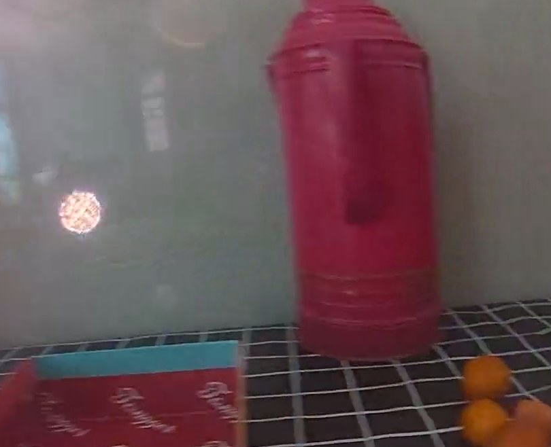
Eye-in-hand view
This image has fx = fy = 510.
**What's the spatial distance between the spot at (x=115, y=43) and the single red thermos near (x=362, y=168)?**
About 0.335 m.

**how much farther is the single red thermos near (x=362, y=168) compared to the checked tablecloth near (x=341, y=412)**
About 0.055 m.

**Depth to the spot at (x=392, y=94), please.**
About 0.419 m.

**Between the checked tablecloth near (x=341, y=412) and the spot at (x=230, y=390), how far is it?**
About 0.086 m.

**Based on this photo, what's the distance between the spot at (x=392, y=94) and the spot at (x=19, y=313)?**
About 0.502 m.

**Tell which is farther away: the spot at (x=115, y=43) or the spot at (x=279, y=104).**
The spot at (x=115, y=43).

